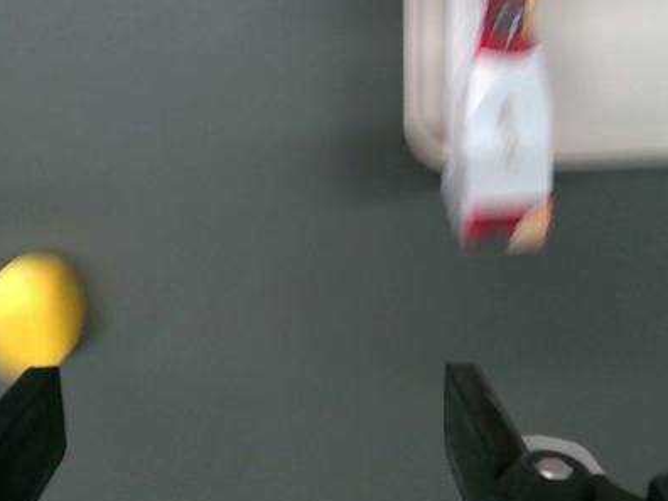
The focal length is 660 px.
Give the along-axis distance from the fingertip plane to the box at column 520, row 48.

140 millimeters ahead.

wrist view, fingers at the box at column 520, row 48, up or down?

Up, as the camera sees it.

What lateral offset separates the box at column 520, row 48 from the gripper's fingertips?

Approximately 112 millimeters right.

